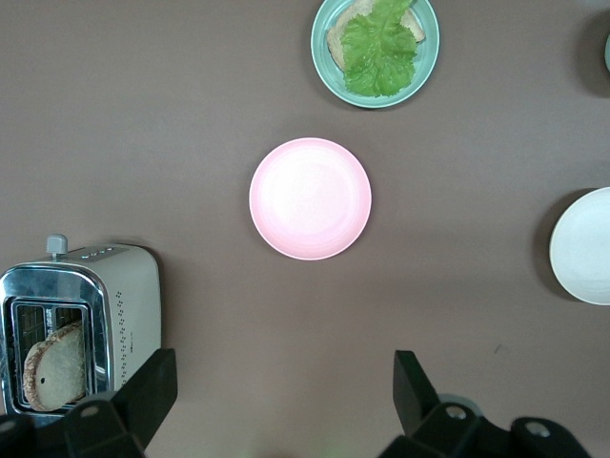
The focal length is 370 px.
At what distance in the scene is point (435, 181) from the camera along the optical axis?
0.62 metres

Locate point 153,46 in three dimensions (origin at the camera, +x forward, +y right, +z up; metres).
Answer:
(0.608, -0.256, 0.310)

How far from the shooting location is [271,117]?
61.9 centimetres

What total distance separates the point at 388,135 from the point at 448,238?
203 mm

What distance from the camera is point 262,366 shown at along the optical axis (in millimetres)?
679

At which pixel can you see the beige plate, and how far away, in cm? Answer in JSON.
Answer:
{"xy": [583, 246], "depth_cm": 61.0}

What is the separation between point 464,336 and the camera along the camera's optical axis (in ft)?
2.16

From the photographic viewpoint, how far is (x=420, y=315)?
657mm

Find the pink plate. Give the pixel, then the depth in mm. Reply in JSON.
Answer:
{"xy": [311, 197], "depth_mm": 630}

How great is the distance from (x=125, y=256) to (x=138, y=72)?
1.005 feet

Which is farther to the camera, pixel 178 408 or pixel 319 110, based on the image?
pixel 178 408

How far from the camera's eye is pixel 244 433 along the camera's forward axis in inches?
27.52

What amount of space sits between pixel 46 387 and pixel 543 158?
0.81 meters

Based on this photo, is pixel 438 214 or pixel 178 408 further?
pixel 178 408

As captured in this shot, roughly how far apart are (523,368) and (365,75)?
585 millimetres

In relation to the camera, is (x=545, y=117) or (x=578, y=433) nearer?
(x=545, y=117)

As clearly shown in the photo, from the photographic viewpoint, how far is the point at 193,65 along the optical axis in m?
0.61

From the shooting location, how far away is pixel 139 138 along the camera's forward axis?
0.63 m

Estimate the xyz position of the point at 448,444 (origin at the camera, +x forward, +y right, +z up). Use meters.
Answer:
(0.090, 0.035, -0.052)
